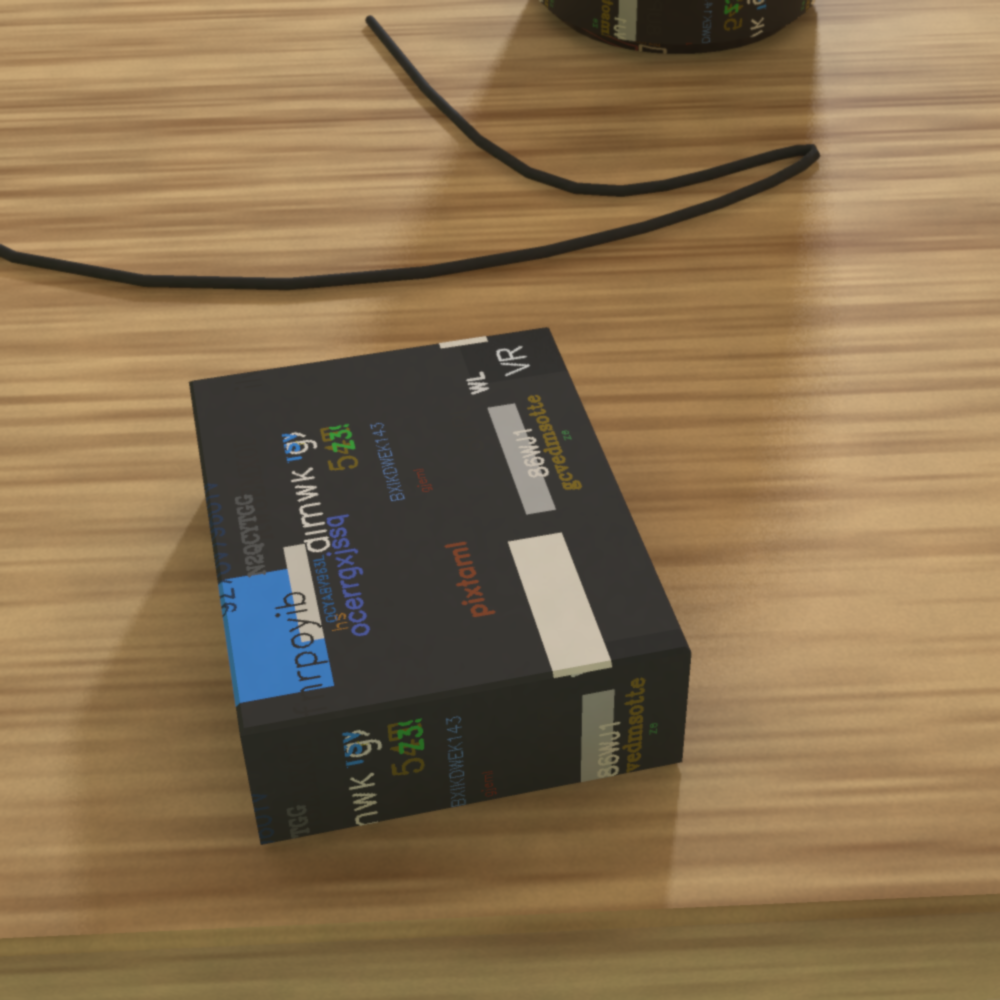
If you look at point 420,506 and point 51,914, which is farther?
point 420,506

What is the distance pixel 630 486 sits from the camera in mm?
338

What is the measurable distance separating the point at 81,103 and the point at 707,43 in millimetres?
182

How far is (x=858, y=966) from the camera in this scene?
27.0cm

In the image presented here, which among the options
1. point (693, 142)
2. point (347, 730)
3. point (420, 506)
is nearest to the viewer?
point (347, 730)

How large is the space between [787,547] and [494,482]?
2.59 inches

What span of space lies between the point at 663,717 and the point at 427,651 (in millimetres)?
42

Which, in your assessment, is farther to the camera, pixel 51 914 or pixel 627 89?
pixel 627 89

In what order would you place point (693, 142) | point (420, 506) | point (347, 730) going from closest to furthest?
point (347, 730), point (420, 506), point (693, 142)

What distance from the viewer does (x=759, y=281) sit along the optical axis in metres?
0.393

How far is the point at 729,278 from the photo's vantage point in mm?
395

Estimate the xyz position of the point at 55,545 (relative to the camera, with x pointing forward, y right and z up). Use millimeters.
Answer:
(328, -89, -9)

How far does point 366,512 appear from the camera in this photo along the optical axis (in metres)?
0.289

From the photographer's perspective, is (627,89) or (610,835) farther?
(627,89)

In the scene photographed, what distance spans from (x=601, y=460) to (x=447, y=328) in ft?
0.308

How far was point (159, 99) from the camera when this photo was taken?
0.469 meters

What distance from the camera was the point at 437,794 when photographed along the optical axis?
0.272 m

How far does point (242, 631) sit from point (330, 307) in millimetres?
138

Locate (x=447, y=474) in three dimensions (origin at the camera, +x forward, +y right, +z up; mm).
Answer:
(297, -10, 5)

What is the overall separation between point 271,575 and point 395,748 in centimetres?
3.8

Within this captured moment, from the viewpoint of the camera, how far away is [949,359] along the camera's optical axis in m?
0.368

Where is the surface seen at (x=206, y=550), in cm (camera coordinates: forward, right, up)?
(32.6, -5.9, -1.0)

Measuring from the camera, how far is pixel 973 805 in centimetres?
27.5
